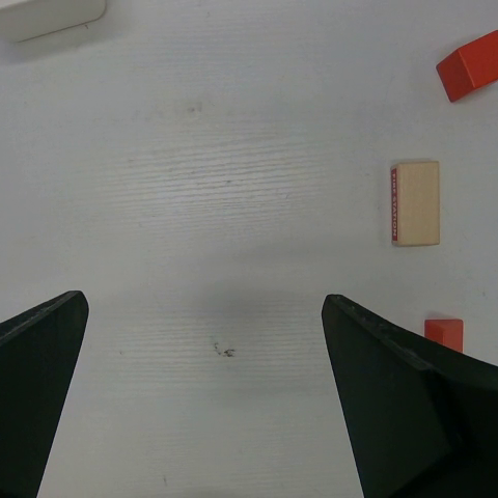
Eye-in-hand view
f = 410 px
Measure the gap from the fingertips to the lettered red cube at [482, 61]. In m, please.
0.251
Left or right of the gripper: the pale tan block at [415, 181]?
right
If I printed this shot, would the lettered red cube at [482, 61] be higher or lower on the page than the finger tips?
higher
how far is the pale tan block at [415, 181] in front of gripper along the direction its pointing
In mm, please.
139
